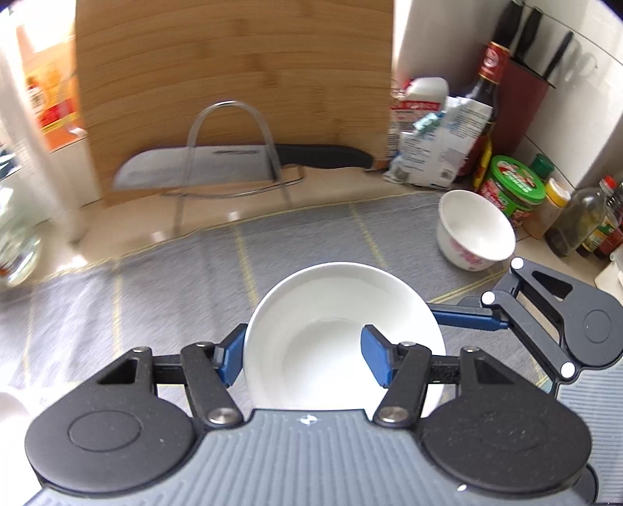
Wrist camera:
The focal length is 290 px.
In terms of distance from the camera, does the surface at (99, 206) exceed the grey checked cloth at (156, 296)?
yes
Q: distance between the grey checked cloth at (156, 296) and the surface at (114, 252)? Report lengths in inches. Number only.
4
farther from camera: the surface at (433, 329) or the surface at (114, 252)?
surface at (114, 252)
Work out how far the surface at (91, 198) is from the camera's viewpoint. Report lengths in inches. Number only.
13
